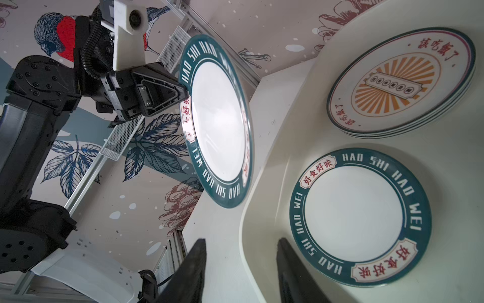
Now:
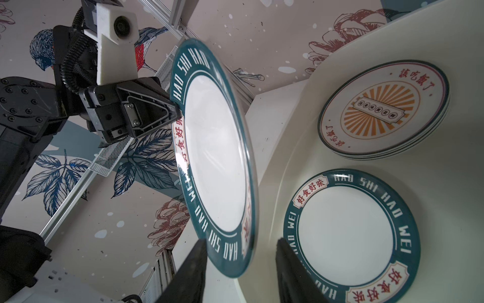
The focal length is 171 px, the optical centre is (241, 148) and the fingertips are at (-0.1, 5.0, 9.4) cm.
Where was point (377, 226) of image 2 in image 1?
[386, 204]
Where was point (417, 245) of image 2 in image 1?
[428, 222]
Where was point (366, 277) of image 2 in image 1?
[372, 253]
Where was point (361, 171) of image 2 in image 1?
[371, 150]
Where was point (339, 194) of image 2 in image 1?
[347, 174]
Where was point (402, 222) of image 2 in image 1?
[413, 200]
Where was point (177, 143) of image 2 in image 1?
[185, 120]
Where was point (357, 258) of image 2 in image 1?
[364, 236]
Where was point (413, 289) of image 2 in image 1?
[421, 264]
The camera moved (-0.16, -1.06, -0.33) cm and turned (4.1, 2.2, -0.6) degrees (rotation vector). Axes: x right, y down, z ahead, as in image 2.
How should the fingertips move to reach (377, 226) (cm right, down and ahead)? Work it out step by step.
Same point in image 1: (386, 204)
Lens distortion: small
Without the rotation = (386, 204) rotated by (-4.1, -2.2, 0.6) degrees = (378, 217)
Shift in y = 217 - 226 = -9 px, too small to triangulate
Depth by eye ≈ 22.7 cm
Right of the camera ≈ 18.2 cm
Down from the camera ≈ 9.6 cm
Offset = (right, down, depth) - fingertips = (18.2, 9.6, 22.7) - (-0.1, 5.0, 9.4) = (18.3, 4.6, 13.3) cm
Between the fingers? no
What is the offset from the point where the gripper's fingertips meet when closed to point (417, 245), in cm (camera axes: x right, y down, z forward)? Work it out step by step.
Same point in image 1: (428, 222)
Lens distortion: small
Without the rotation = (428, 222) rotated by (-4.1, -2.2, 0.6) degrees = (419, 236)
Shift in y = 236 - 245 = -9 px, too small to triangulate
Depth by eye ≈ 18.3 cm
Right of the camera ≈ 19.0 cm
Down from the camera ≈ 9.8 cm
Offset = (right, down, depth) - fingertips = (19.0, 9.8, 18.3) - (-0.1, 5.0, 9.4) = (19.1, 4.8, 8.9) cm
Between the fingers? no
